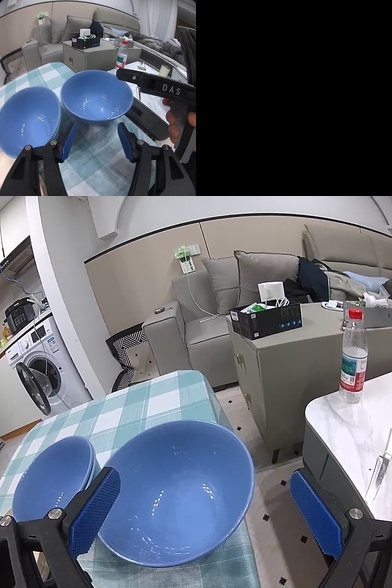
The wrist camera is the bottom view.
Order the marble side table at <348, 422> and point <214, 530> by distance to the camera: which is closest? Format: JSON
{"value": "point <214, 530>"}
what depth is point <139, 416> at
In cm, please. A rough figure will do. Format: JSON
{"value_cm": 45}
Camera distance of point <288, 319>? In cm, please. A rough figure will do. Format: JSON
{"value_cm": 51}
